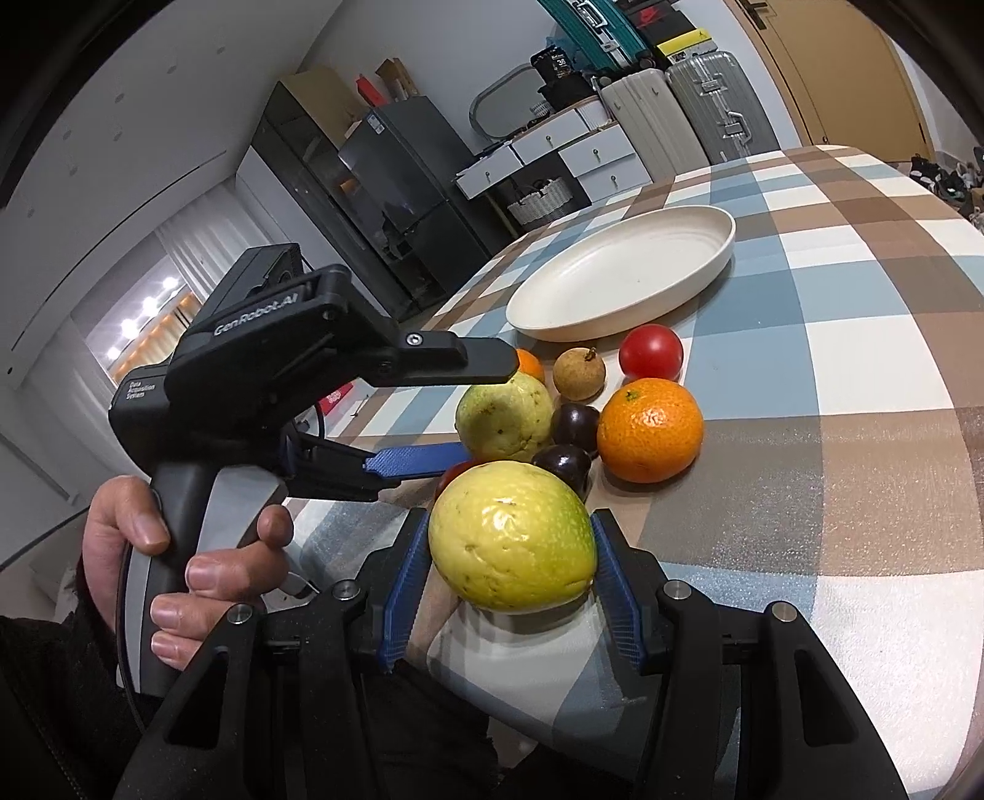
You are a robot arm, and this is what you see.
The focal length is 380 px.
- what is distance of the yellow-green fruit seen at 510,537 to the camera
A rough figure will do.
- ~0.10 m
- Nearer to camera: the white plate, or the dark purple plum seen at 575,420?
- the dark purple plum
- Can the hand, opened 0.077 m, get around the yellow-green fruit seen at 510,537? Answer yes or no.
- yes
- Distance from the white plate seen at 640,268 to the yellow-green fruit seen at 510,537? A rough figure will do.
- ~0.26 m
